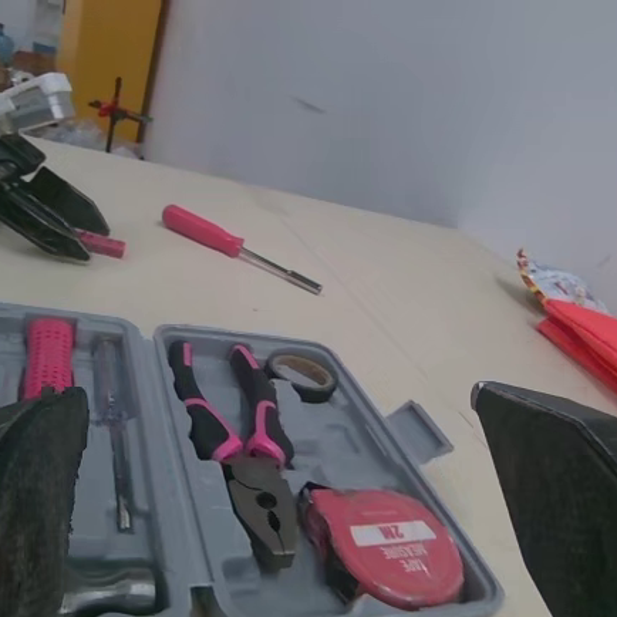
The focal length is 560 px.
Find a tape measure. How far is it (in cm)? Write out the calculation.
Position in the image: (383, 546)
Edge pixels: (312, 542), (459, 556)
Size in pixels = √((459 - 312)² + (556 - 542)²) = 148 px
True size ≈ 6.6 cm
Depth = focal length × true size / size in pixels = 560 × 6.6 / 148 = 25.0 cm
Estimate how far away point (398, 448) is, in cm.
30.8
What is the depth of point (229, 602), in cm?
19.5
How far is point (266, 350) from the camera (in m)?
0.363
